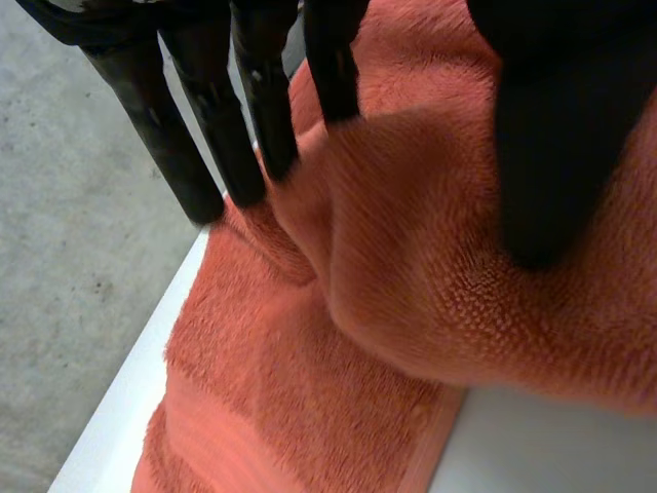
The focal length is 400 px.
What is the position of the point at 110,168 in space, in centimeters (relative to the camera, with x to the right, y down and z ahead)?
(-31.9, -11.8, 58.4)

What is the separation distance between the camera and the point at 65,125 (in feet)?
1.833

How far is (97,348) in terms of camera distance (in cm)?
49.4

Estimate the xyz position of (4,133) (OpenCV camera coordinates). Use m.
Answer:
(-0.410, -0.148, 0.504)

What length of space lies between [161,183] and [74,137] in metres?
0.130

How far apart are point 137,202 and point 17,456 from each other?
33.8cm

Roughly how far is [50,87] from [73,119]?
0.051m

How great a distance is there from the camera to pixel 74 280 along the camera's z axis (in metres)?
0.503

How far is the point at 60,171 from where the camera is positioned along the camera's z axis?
53.5cm

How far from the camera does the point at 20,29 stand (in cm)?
55.8

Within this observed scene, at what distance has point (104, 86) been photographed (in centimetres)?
61.7

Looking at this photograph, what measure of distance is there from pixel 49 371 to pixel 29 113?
33.9 centimetres

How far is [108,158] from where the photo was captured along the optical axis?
58.7 cm

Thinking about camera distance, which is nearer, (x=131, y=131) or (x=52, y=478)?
(x=52, y=478)

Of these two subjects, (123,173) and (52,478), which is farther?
(123,173)

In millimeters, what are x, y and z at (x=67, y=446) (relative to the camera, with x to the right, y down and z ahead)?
(-291, 218, 442)

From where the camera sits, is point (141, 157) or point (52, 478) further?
point (141, 157)

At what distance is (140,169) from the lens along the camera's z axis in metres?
0.615

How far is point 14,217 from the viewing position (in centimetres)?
48.2

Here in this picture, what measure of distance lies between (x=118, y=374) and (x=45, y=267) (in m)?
0.158

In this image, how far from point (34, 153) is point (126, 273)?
0.193 metres
